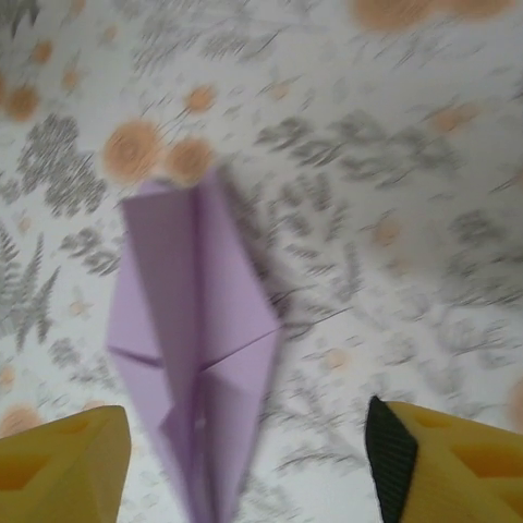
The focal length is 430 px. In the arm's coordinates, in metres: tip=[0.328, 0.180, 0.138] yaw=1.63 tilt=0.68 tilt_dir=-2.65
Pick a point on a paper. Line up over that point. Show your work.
Paper: pixel (193, 329)
Going straight down, the gripper lands at: (331, 372)
Offset right in the picture ≈ -0.069 m
Offset up in the picture ≈ 0.022 m
Picture right, in the arm's axes = (cos(yaw), sin(yaw)) = (cos(1.63), sin(1.63)) = (-0.059, 0.998)
Picture up, in the arm's axes = (-sin(yaw), cos(yaw)) = (-0.998, -0.059)
Move = offset right · picture right + offset up · picture up = -0.069 · (-0.059, 0.998) + 0.022 · (-0.998, -0.059) = (-0.018, -0.070) m
New position = tip + move = (0.328, 0.180) + (-0.018, -0.070) = (0.310, 0.110) m
Distance to move = √((-0.018)² + (-0.070)²) = 0.072 m
Already lined up (within 0.02 m)? 0.072 ≥ 0.02, so no
